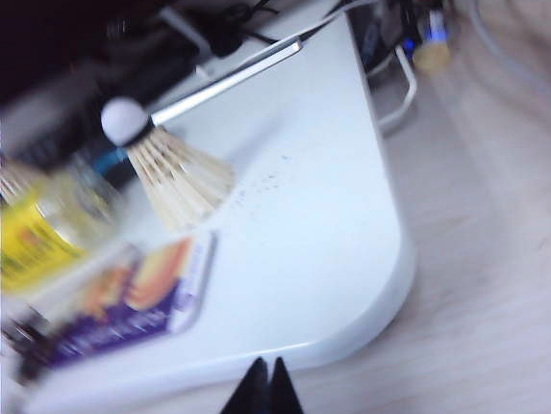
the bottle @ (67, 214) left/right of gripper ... Left
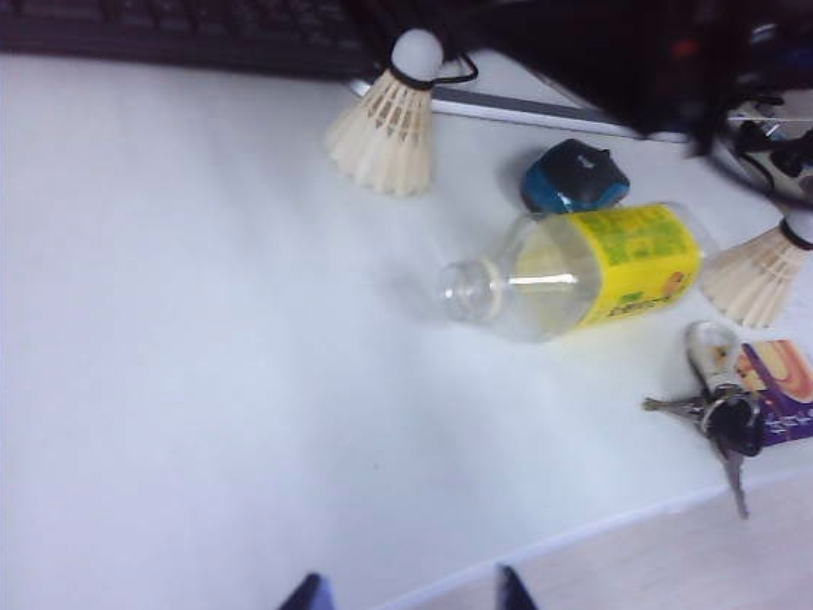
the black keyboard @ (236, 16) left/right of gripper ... Left
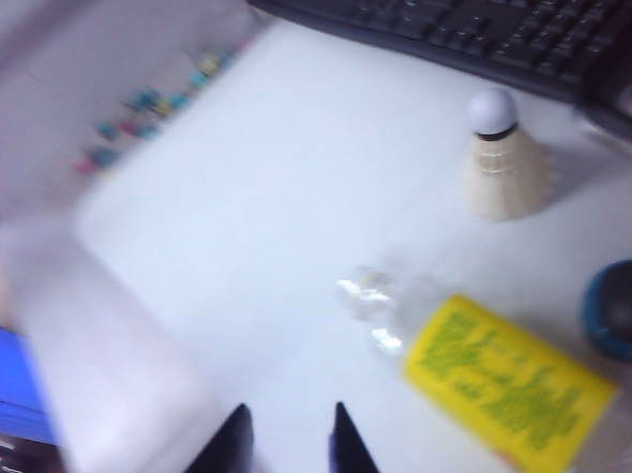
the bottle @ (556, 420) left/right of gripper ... Right
